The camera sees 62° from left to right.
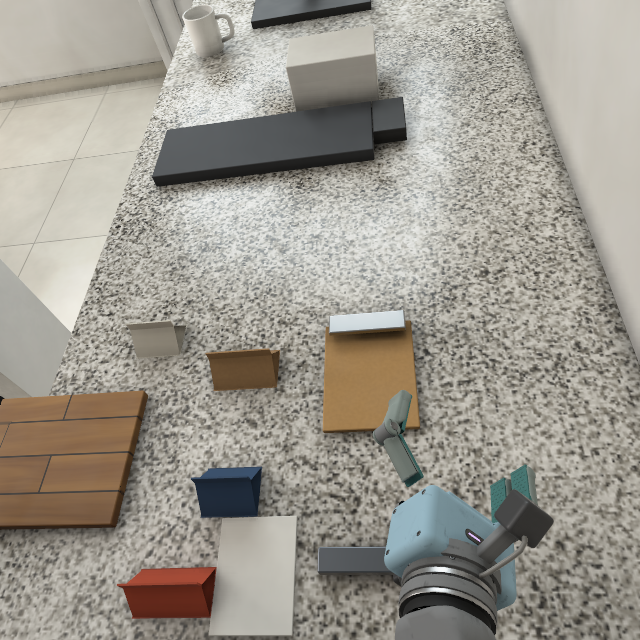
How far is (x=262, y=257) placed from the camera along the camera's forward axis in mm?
872

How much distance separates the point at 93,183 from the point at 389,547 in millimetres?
2641

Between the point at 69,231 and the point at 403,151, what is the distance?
76.50 inches

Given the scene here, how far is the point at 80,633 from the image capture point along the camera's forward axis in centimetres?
58.3

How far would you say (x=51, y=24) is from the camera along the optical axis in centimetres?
290.6

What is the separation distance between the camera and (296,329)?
0.775 metres

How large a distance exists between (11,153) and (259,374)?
9.446 ft

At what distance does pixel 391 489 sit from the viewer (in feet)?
2.023

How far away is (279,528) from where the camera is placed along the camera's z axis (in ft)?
2.000

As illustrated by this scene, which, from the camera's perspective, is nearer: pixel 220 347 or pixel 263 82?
pixel 220 347

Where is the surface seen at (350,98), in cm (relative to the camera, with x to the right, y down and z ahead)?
(6.1, -44.1, 106.6)

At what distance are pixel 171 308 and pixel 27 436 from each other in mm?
266

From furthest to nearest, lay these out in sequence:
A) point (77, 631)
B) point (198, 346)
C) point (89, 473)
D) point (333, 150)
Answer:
point (333, 150)
point (198, 346)
point (89, 473)
point (77, 631)

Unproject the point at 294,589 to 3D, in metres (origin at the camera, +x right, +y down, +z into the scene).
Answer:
(-0.027, 0.287, 0.570)

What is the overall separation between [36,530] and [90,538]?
0.077 metres

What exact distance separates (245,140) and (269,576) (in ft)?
2.537

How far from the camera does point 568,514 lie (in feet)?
1.867

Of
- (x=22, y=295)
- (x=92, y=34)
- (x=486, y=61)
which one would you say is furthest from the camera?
(x=92, y=34)

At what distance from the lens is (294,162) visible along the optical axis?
976 mm

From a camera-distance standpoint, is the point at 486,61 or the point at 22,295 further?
the point at 22,295

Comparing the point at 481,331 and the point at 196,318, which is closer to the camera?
the point at 481,331

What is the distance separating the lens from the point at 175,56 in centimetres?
133.8

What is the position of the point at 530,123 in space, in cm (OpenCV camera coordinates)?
(37.4, -35.0, 95.3)
